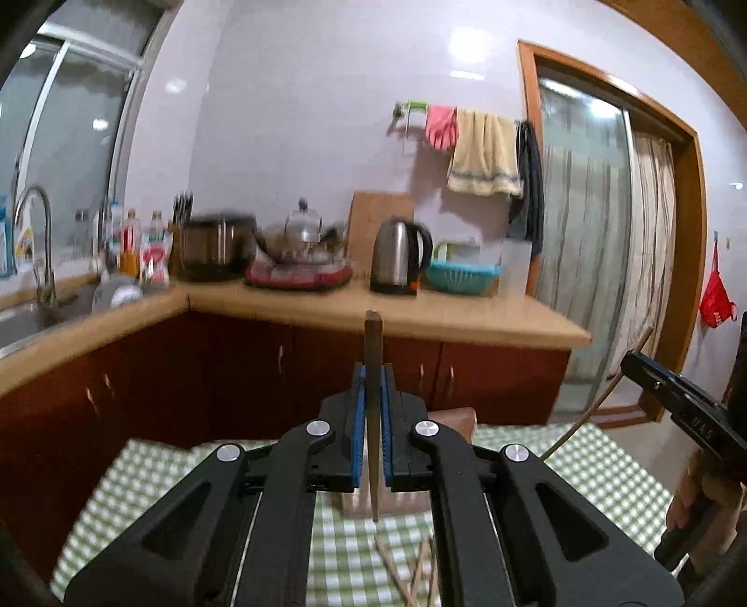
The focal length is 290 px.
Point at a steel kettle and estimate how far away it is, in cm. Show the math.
Pixel: (399, 255)
Edges: (372, 253), (431, 260)
Size in the image = √((431 − 372)² + (260 − 253)²) = 59 px
True size ≈ 18.2 cm
Depth = focal length × true size / size in the image = 290 × 18.2 / 59 = 89.5 cm
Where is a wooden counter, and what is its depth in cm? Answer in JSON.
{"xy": [467, 318], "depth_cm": 68.3}
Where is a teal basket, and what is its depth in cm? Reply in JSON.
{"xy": [462, 276], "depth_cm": 89.4}
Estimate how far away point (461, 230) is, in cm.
113.4
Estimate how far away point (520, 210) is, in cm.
100.5
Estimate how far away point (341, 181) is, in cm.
115.4
